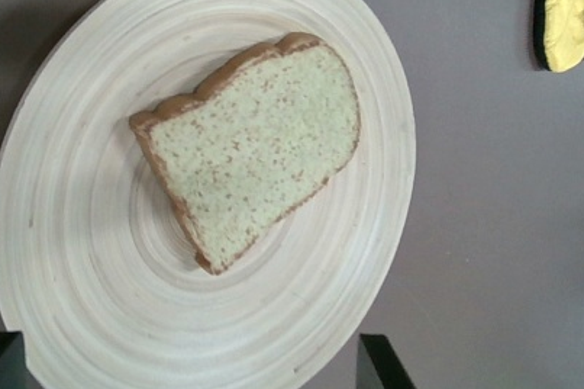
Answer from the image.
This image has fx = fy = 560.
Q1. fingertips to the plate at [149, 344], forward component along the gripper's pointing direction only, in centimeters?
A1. 18.2 centimeters

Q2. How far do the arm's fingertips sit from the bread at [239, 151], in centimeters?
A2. 19.1 centimeters

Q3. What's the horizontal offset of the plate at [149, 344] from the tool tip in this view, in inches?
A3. Left 1.5 inches

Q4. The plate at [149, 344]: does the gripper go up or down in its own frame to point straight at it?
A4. Down

